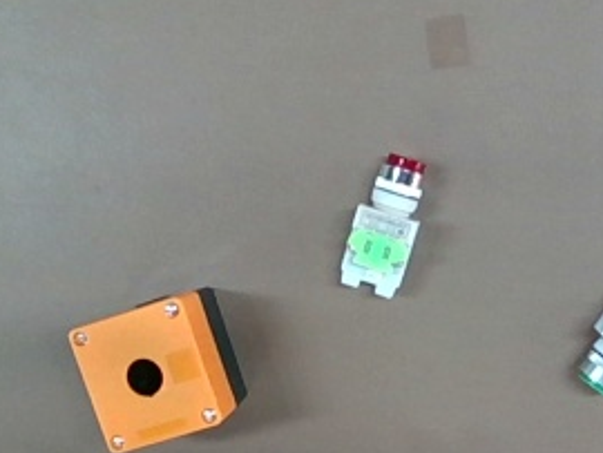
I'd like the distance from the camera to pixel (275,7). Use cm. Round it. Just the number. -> 54
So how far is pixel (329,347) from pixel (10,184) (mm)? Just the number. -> 227
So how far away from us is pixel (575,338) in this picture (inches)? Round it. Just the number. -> 20
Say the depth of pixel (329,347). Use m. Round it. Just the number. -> 0.54
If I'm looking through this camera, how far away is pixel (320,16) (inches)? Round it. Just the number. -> 21
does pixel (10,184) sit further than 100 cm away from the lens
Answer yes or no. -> No.
